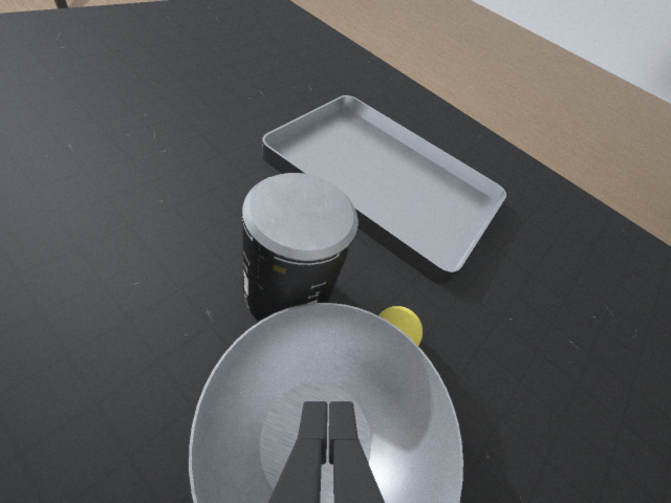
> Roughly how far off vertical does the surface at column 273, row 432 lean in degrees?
90
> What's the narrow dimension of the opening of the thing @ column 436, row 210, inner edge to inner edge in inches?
7.0
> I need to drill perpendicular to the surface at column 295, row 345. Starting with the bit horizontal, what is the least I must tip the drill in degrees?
35
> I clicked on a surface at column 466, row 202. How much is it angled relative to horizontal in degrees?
0
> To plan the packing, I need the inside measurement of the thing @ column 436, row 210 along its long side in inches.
10.1
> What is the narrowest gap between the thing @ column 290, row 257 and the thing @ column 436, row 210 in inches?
3.0
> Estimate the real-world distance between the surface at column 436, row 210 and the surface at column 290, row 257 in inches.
10.4
